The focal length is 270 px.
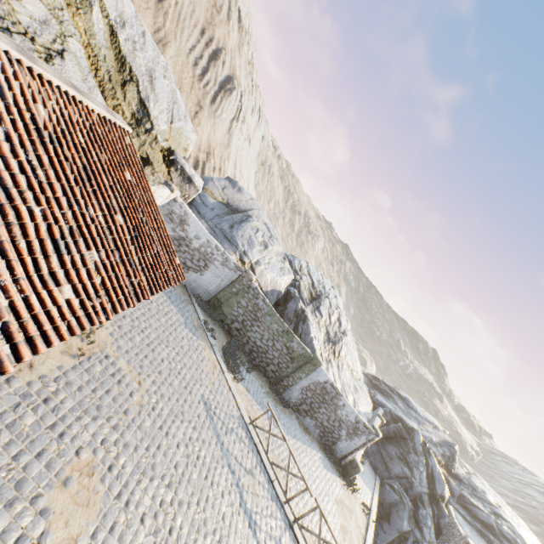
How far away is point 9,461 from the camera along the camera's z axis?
4676 millimetres

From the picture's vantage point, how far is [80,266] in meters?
4.06

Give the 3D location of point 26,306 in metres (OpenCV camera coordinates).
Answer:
(-2.81, 0.39, 3.11)

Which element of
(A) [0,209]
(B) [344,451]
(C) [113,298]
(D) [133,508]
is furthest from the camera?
(B) [344,451]

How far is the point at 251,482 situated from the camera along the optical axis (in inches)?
367

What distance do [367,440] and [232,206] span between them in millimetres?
17372

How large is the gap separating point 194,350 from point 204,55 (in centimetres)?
3738

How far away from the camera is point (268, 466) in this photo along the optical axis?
34.8 ft

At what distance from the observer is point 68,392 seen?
20.4ft

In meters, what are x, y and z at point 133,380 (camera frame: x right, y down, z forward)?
(-4.05, 3.18, 7.97)

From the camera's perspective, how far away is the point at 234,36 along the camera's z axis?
1607 inches

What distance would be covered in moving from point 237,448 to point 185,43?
39873 mm

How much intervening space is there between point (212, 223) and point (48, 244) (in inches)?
506

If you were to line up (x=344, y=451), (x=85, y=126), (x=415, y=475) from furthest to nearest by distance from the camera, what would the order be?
(x=415, y=475) > (x=344, y=451) > (x=85, y=126)

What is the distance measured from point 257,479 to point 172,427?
4030mm

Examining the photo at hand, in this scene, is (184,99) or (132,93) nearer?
(132,93)

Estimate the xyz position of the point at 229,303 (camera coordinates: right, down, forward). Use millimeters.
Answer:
(-2387, 1760, 15430)

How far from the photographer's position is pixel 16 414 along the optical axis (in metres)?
5.17

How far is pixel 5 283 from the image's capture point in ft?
9.62

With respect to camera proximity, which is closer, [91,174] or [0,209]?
[0,209]

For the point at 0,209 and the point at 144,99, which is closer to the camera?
the point at 0,209

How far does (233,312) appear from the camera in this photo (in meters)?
15.5

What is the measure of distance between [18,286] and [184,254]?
11584 mm
